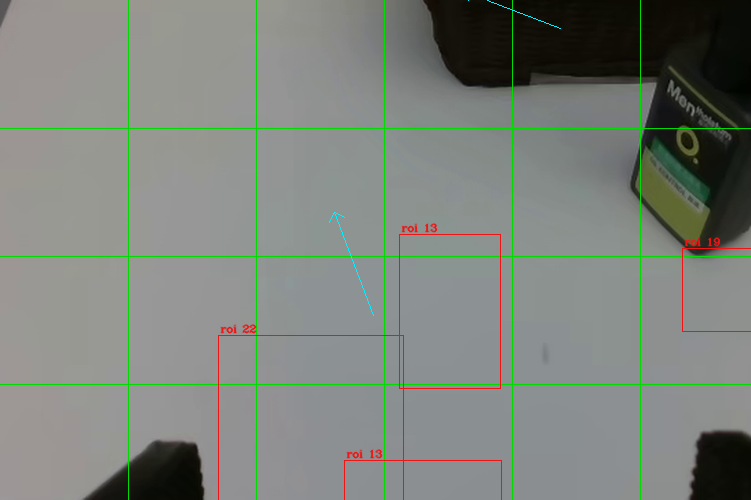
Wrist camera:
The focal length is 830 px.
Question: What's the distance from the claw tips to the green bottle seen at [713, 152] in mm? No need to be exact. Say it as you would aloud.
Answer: three hundred one millimetres

